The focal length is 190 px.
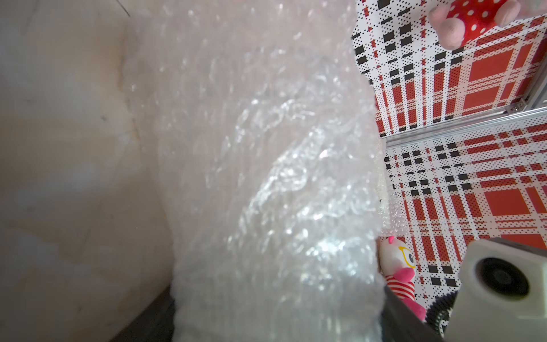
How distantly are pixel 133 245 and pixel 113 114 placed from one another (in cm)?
5.1

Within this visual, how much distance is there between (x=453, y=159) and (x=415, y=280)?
395 mm

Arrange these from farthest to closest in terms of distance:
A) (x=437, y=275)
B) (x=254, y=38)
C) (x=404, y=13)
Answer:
(x=437, y=275)
(x=404, y=13)
(x=254, y=38)

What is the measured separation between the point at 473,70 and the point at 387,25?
0.279 m

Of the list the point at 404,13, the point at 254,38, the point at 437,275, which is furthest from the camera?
the point at 437,275

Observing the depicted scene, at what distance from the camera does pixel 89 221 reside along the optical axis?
0.226 ft

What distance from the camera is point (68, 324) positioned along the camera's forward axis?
0.201 feet

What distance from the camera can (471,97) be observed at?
1.881ft

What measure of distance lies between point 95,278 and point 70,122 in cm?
5.2

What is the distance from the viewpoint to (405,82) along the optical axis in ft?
1.841

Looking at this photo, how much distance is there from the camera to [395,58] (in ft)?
1.656

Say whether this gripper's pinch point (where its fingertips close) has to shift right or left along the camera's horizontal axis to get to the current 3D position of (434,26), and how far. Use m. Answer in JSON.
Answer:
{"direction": "right", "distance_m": 0.309}

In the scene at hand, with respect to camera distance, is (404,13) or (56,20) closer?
(56,20)

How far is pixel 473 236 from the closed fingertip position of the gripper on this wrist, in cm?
74.1

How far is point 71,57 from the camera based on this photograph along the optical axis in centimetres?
7.0

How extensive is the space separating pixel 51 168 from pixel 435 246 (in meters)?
0.802

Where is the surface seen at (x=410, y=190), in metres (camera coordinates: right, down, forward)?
(0.477, 0.071, 0.683)

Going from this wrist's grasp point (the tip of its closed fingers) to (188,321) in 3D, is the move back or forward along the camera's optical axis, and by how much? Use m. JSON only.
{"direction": "back", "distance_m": 0.036}

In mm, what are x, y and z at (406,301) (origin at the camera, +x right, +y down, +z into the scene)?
(283, 269, 418)

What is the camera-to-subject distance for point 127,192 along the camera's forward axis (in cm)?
8.0

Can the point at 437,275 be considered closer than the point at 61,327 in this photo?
No

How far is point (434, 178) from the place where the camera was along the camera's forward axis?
25.83 inches

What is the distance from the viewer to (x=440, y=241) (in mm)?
587

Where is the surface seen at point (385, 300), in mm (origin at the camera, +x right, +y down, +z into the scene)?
(40, 45, 71)

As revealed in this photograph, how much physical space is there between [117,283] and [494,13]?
0.562m

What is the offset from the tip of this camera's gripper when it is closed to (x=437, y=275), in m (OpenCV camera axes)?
(0.472, 0.241, 0.465)
